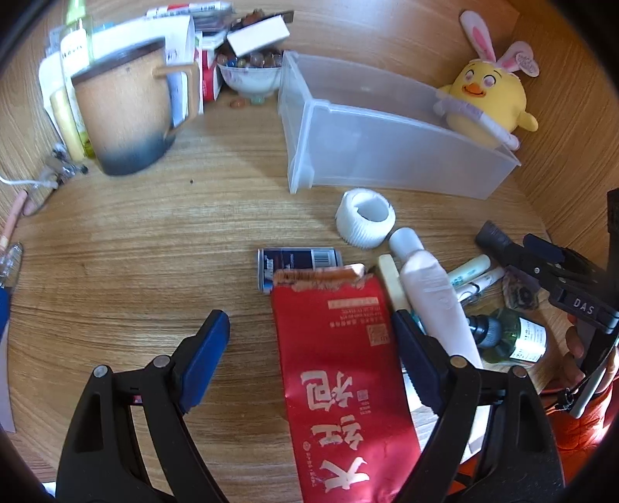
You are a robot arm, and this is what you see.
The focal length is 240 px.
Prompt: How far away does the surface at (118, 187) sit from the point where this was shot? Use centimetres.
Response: around 16.0cm

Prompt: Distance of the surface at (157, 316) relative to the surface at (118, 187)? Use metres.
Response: around 0.136m

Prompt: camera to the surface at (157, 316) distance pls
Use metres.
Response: around 0.117m

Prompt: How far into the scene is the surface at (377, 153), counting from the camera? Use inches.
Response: around 6.5in

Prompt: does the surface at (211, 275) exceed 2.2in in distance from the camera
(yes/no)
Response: yes

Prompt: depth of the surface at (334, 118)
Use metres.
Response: around 0.131m

